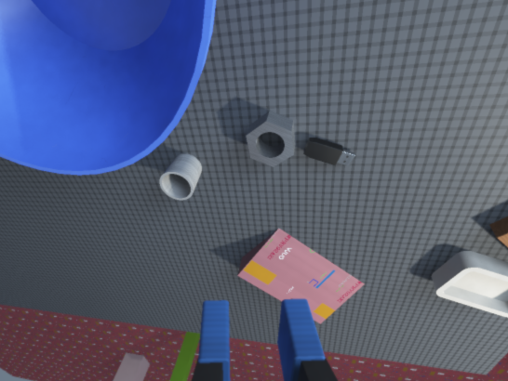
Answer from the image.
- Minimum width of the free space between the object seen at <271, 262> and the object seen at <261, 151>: 10 centimeters
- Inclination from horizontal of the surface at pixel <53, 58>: 56°
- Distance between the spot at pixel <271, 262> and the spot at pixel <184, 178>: 15 centimeters
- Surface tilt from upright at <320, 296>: 69°
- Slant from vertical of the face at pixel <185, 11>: 33°
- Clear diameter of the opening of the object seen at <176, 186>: 3 centimeters
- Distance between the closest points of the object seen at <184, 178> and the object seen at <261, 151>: 6 centimeters
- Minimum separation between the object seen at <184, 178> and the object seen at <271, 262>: 11 centimeters
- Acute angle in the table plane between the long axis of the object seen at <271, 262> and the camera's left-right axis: 36°
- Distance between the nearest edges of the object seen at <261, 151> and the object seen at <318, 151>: 1 centimeter
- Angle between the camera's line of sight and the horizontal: 51°
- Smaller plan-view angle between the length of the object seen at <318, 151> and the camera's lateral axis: 15°
